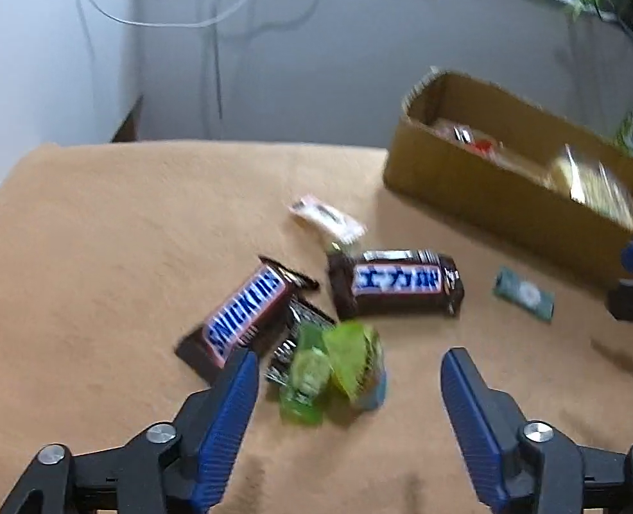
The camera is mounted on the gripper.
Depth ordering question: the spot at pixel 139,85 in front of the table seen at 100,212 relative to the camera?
no
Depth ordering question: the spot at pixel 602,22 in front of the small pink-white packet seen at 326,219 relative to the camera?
no
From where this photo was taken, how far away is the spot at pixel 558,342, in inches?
Depth: 8.5 in.
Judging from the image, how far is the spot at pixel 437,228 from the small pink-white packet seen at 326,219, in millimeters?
roughly 87 mm
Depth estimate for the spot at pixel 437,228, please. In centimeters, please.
Somewhere near 27.7 cm.
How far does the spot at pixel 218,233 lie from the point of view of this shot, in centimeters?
Maybe 24.7 cm.
